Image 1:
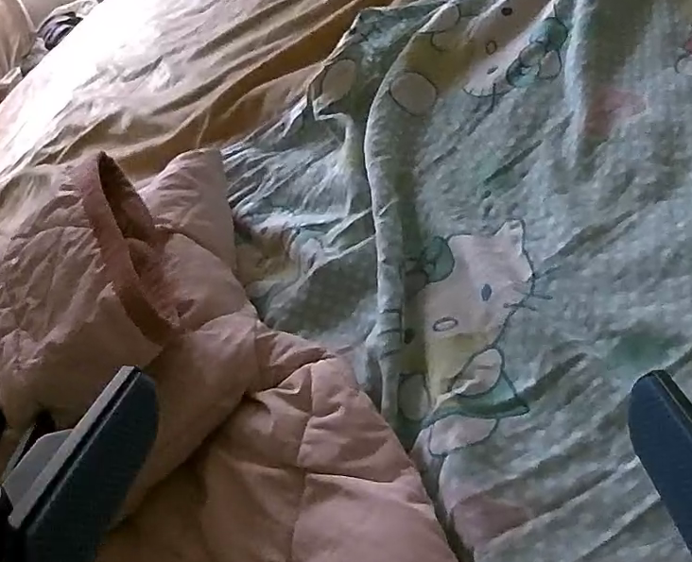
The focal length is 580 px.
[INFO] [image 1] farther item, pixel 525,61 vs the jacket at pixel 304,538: Pixel 525,61
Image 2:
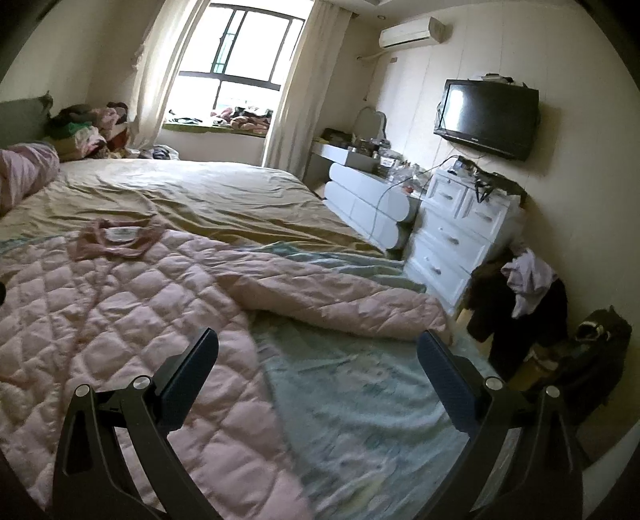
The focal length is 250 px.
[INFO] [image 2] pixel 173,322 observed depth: 294 millimeters
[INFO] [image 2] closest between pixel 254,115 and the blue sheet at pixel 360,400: The blue sheet at pixel 360,400
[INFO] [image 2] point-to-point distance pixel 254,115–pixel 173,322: 2733 millimeters
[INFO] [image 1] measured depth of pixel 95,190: 268 millimeters
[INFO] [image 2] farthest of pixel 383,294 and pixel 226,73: Pixel 226,73
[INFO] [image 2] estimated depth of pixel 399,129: 1938 millimeters
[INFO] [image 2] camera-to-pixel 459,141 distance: 1338 millimeters
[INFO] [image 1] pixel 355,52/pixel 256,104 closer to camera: Pixel 355,52
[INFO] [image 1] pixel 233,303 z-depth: 286 millimeters
